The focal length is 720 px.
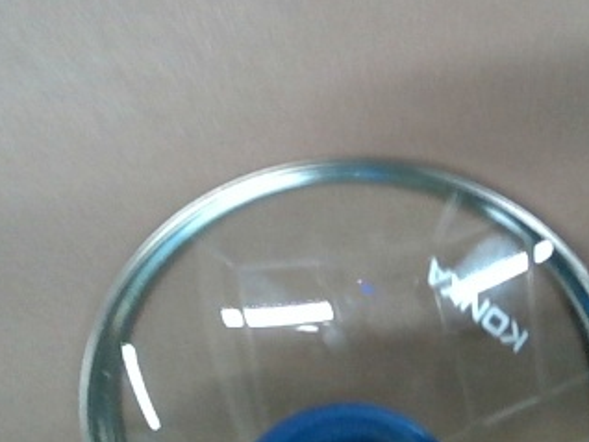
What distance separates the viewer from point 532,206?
0.685 ft

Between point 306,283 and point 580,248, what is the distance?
0.084 metres

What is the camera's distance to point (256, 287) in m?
0.224

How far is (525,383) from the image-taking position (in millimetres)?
218

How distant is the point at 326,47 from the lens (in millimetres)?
208

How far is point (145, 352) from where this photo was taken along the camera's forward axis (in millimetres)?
233

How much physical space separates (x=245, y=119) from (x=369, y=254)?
0.179ft

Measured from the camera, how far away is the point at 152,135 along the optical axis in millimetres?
220

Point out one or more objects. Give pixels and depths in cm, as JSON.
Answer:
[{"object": "lid", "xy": [358, 319], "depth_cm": 22.2}]

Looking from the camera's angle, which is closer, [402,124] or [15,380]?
[402,124]

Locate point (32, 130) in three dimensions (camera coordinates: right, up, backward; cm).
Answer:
(-7.7, 2.7, -22.4)

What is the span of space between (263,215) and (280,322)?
34mm

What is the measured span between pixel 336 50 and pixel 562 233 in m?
0.086

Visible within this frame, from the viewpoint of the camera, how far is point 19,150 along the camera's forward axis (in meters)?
0.226

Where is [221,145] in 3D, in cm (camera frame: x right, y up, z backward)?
(-2.1, 2.2, -21.7)

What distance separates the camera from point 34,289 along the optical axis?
234 millimetres

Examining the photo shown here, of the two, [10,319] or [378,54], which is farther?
[10,319]
